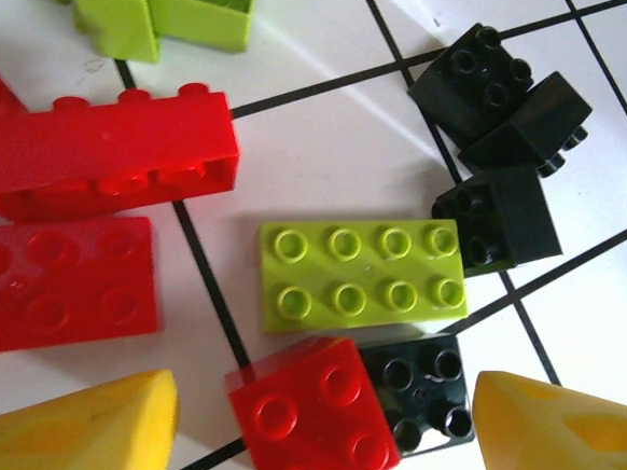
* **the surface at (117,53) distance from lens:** 0.14 m
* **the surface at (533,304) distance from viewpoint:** 0.16 m
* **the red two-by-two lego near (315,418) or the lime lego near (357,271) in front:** the red two-by-two lego
